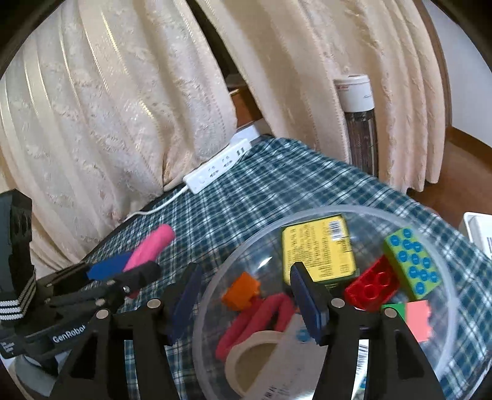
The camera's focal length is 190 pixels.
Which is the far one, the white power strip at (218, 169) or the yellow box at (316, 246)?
white power strip

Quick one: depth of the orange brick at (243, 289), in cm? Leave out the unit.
16.6

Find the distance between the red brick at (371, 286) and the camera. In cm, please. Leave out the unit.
11.9

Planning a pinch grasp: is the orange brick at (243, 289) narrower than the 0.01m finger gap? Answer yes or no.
No

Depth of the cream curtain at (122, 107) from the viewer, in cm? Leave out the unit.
31.8

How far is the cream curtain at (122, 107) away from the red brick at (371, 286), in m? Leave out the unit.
0.538

